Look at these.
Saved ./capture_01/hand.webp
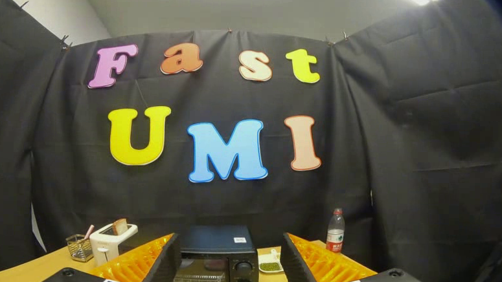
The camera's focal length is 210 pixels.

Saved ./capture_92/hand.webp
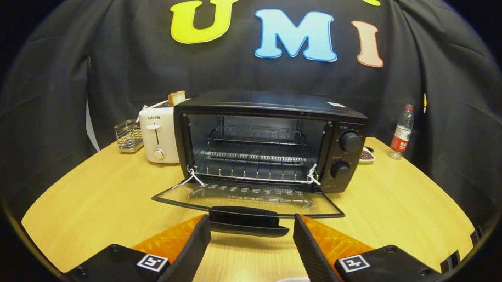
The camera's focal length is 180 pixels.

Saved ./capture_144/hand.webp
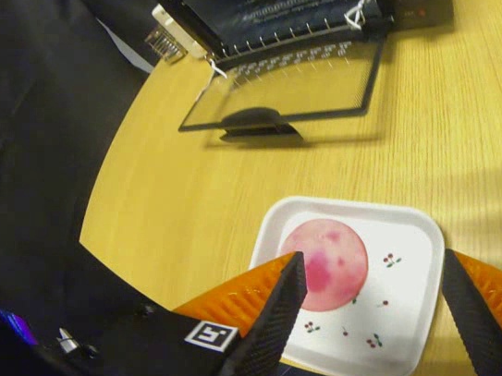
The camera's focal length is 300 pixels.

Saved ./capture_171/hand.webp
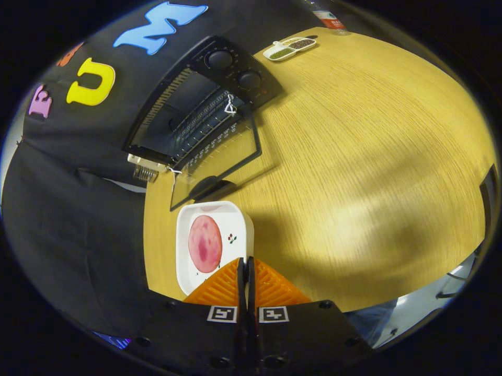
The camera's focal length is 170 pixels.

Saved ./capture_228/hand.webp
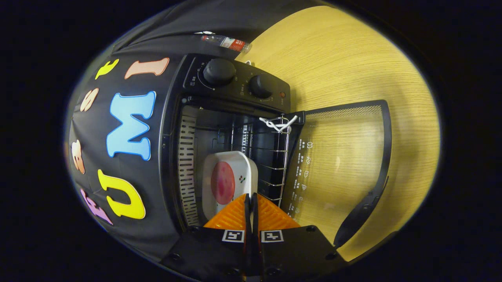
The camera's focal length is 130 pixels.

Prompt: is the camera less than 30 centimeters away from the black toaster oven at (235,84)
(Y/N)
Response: Y.

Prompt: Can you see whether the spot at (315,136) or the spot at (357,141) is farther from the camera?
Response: spot at (315,136)

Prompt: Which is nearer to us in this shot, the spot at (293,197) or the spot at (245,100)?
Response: spot at (245,100)

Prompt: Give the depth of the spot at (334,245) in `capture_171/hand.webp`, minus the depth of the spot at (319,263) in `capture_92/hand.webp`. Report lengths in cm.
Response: 9

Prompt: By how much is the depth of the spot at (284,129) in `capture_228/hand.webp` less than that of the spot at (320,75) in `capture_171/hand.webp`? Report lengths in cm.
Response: 8

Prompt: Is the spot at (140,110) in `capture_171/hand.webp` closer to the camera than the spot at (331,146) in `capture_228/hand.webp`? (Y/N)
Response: N.

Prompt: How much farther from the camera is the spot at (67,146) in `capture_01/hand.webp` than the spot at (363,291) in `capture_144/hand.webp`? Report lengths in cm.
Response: 52

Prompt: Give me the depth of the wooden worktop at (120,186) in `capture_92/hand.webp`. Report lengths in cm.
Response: 31

